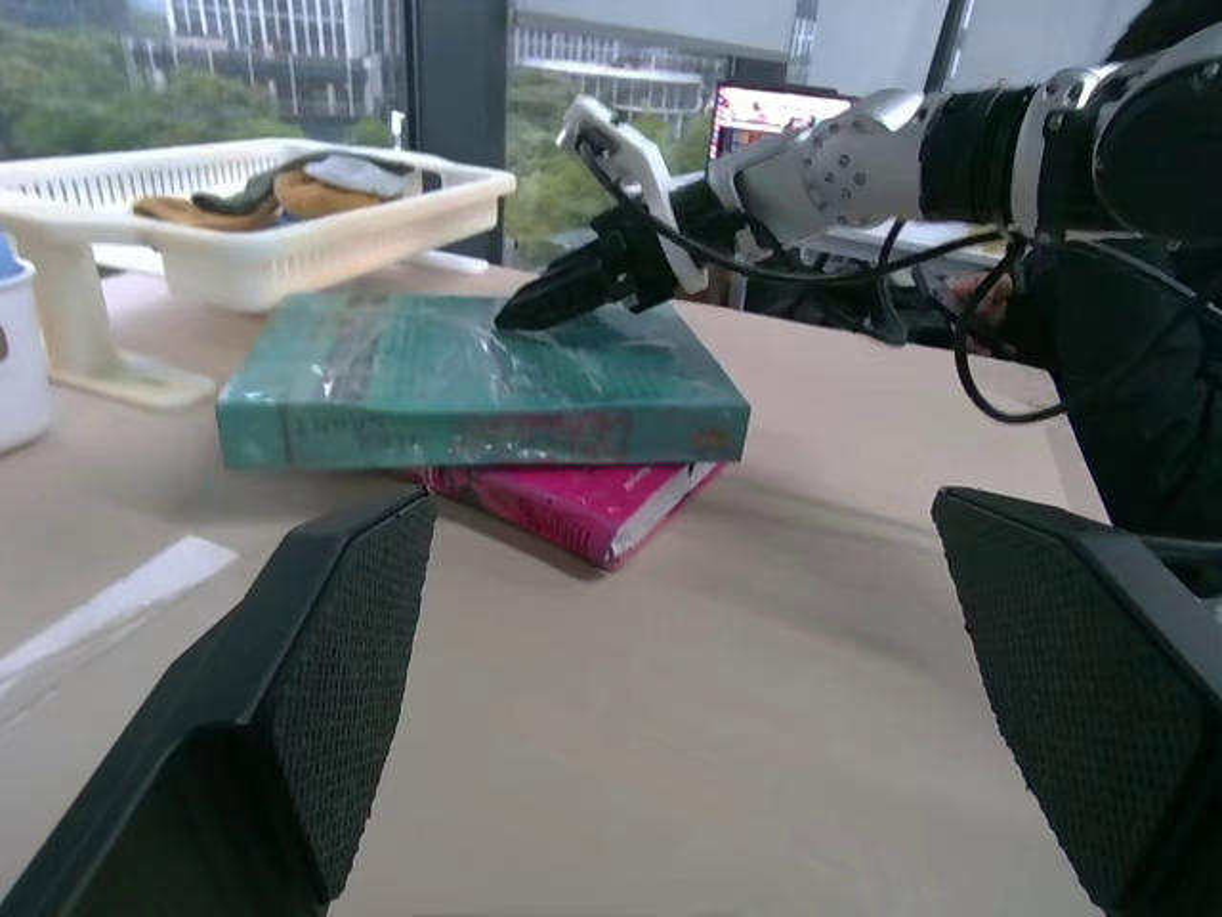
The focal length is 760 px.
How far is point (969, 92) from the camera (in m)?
0.321
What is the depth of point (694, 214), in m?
0.387
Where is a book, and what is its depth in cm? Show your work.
Location: (478, 375)
Opposite edges: (230, 379), (730, 379)
Apparent span = 730 - 230 = 500 px
Actual span ≈ 23.8 cm
Distance from the camera = focal length × actual span / apparent span = 760 × 23.8 / 500 = 36.2 cm
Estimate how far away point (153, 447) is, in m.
0.389
